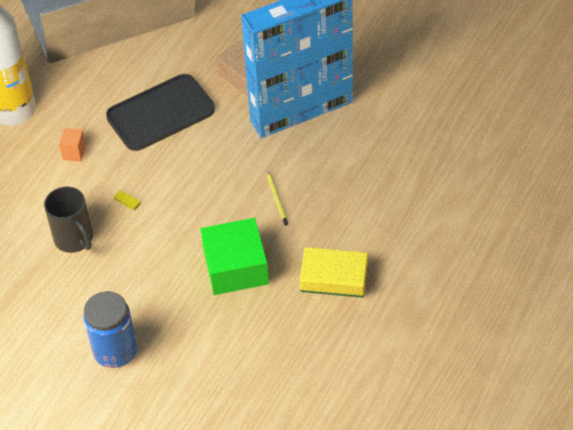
### Camera distance of the block at (72, 144)? A rough figure will do. Reply in plain English.
By my estimate, the block at (72, 144) is 2.7 m from the camera.

### Camera distance of point (262, 47)? A rough figure will do. Reply in plain English.
By my estimate, point (262, 47) is 2.6 m from the camera.

### Camera distance of the tray at (160, 112)? A rough figure will do. Reply in plain English.
By my estimate, the tray at (160, 112) is 2.8 m from the camera.

### Camera distance of the laptop at (98, 22)? A rough figure will do. Reply in plain English.
By my estimate, the laptop at (98, 22) is 2.9 m from the camera.

